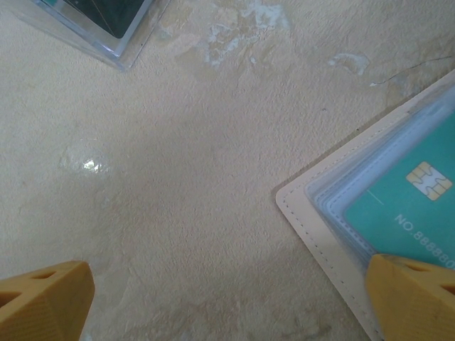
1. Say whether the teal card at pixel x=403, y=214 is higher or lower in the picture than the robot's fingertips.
higher
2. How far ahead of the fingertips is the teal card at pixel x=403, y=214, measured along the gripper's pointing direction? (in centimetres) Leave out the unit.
0.7
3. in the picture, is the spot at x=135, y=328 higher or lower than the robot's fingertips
lower
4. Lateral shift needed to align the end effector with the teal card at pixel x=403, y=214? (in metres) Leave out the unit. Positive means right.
+0.059
